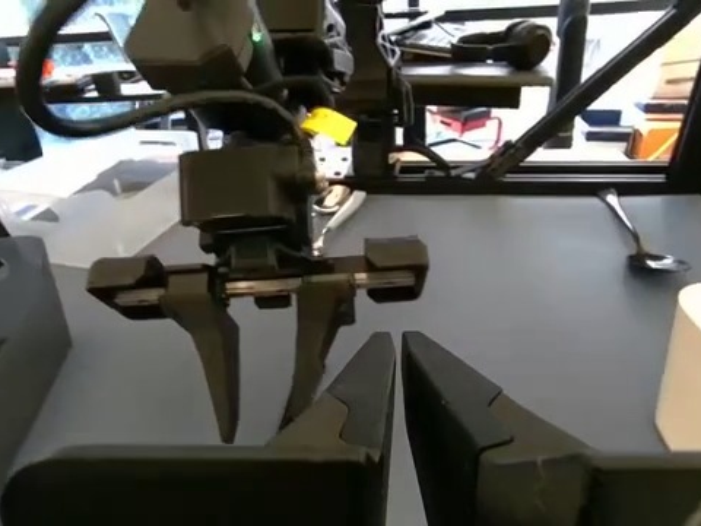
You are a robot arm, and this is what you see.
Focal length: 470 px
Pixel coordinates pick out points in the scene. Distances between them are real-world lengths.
- how far apart the spot at 679,238 and the spot at 437,449
Round it.
- ~48cm
- how far apart the spot at 25,263 and the spot at 514,152
Round it.
- ~49cm
- how far apart the spot at 485,43 and the spot at 659,347
Round it.
- ~81cm
- Need depth of the spot at 679,238 from the camera. Round it.
- ~45cm
- What's the depth of the spot at 514,152 in this frame? Round it.
- ~55cm
- What is the depth value of the spot at 659,347? Round it.
- ~32cm
- The spot at 485,43 is how far from the camera? Round it.
- ~95cm
